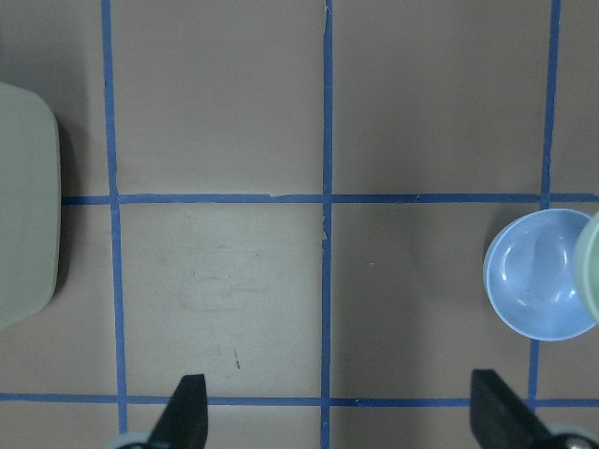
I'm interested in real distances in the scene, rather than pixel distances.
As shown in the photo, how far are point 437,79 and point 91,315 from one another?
18.78 inches

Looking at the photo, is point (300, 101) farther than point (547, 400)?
No

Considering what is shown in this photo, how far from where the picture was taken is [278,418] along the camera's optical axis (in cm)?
52.9

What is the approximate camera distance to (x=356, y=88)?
0.470 m

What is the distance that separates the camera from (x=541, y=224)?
1.554ft

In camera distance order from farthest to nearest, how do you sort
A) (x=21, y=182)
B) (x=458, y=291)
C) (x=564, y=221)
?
(x=458, y=291), (x=564, y=221), (x=21, y=182)

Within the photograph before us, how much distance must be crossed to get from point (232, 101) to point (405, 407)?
0.408 meters

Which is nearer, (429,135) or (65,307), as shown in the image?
(429,135)

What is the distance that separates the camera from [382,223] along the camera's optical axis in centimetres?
49.3

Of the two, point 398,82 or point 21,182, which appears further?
point 398,82

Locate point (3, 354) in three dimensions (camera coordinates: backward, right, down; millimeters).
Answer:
(-529, -369, 160)

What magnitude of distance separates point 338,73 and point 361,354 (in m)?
0.321

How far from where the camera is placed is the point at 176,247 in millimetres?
501

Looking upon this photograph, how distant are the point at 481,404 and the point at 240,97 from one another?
413 millimetres

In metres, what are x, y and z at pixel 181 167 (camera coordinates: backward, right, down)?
(-0.488, -0.141, -0.062)

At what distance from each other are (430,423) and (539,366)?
0.146m

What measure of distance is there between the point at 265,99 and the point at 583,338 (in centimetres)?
45.8

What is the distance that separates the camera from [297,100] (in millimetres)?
474

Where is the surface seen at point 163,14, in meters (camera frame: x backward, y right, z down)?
(-0.463, -0.152, -0.222)

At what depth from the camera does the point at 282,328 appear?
1.681ft

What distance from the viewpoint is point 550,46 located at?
45.9 centimetres

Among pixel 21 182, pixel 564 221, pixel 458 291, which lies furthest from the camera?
pixel 458 291

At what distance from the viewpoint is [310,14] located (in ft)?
1.507
